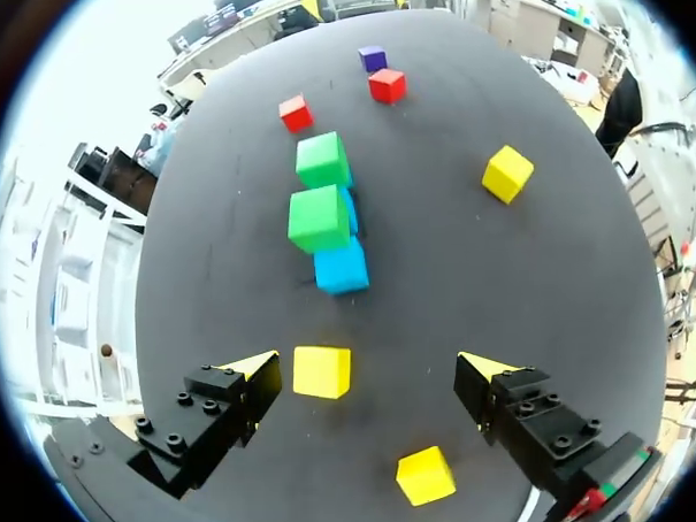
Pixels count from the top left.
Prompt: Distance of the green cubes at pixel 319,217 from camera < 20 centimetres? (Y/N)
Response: Y

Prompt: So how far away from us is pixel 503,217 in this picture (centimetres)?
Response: Around 16.6 centimetres

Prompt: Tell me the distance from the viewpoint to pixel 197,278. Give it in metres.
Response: Around 0.225 metres

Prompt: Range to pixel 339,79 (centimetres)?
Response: Around 27.4 centimetres

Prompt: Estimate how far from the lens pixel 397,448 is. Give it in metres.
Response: Around 0.134 metres

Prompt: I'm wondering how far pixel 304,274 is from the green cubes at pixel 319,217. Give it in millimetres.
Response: Around 70 millimetres

